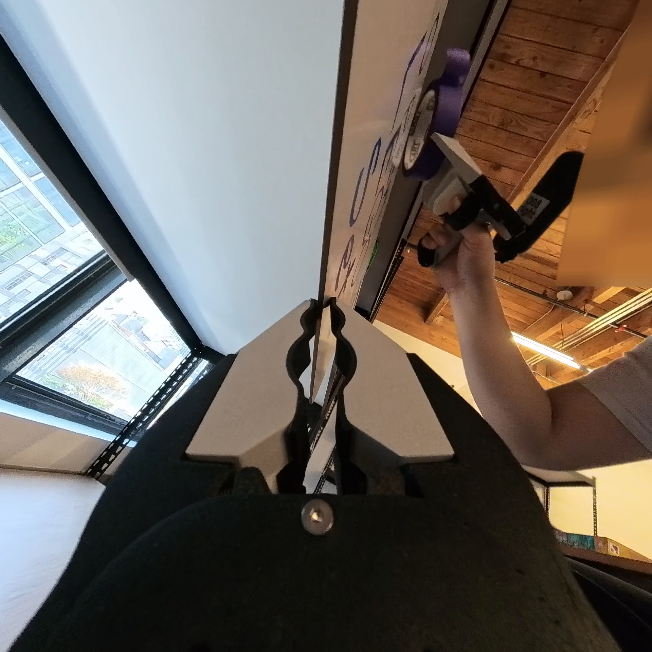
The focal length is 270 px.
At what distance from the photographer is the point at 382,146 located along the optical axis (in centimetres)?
13.7

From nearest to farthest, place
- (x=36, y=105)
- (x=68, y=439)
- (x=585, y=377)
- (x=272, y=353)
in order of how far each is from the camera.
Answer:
(x=272, y=353), (x=585, y=377), (x=36, y=105), (x=68, y=439)

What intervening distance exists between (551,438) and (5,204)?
1065mm

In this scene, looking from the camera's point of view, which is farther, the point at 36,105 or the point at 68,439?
the point at 68,439

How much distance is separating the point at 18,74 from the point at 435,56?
67.9 centimetres

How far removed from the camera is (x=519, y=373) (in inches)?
12.81

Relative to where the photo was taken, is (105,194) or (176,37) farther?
(105,194)

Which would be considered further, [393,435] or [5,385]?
[5,385]

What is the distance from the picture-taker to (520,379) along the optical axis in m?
0.33

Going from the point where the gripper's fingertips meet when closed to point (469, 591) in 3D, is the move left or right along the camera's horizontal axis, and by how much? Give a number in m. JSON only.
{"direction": "right", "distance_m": 0.022}

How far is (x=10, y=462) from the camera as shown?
66.8 cm

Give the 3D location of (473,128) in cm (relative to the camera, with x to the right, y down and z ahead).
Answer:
(131.5, -175.6, 243.2)

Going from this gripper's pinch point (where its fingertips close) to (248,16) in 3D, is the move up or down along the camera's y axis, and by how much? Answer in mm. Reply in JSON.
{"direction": "up", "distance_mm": 100}

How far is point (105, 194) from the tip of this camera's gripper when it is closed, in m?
0.70

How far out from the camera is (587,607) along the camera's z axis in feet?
0.14

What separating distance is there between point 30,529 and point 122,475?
742mm

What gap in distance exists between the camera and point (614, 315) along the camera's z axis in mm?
2544

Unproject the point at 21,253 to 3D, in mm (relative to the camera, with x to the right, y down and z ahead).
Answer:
(-715, -170, 642)

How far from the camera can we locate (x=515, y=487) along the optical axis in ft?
0.19

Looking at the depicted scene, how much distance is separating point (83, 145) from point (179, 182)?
38.7 cm

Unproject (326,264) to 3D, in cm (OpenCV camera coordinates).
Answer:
(0.0, -2.5, 11.3)

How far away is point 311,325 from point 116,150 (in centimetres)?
49.1

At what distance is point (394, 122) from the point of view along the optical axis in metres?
0.14

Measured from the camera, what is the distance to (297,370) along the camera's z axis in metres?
0.10

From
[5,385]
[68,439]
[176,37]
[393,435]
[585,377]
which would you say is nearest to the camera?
[393,435]

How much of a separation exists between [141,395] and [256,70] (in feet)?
4.43

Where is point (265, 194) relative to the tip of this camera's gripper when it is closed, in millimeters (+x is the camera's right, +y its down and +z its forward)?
(-39, -71, 25)
